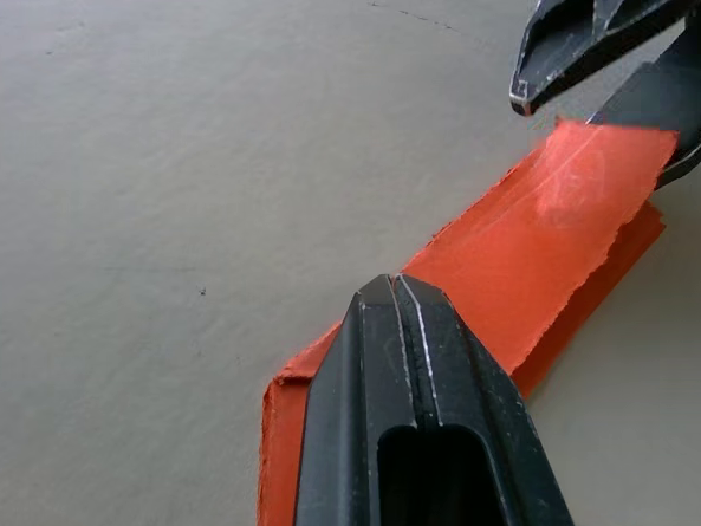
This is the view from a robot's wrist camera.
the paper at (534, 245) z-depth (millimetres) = 115
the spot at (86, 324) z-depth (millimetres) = 95
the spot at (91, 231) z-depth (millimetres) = 107
